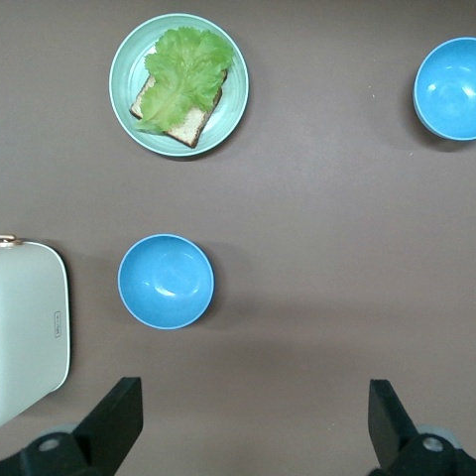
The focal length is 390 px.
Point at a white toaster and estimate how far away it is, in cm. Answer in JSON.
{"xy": [15, 295], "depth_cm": 47.5}
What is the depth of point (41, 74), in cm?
57.1
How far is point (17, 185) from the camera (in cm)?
58.5
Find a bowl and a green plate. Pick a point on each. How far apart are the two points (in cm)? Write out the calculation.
Bowl: pixel (464, 89), depth ≈ 55.0 cm
Green plate: pixel (127, 76), depth ≈ 55.6 cm
Offset in the image plane ≈ 48.9 cm
Depth offset = 55.6 − 55.0 = 0.6 cm
Distance = √(offset in the image plane² + depth offset²) = √(48.9² + 0.6²) = 48.9 cm
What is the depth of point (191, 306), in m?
0.565
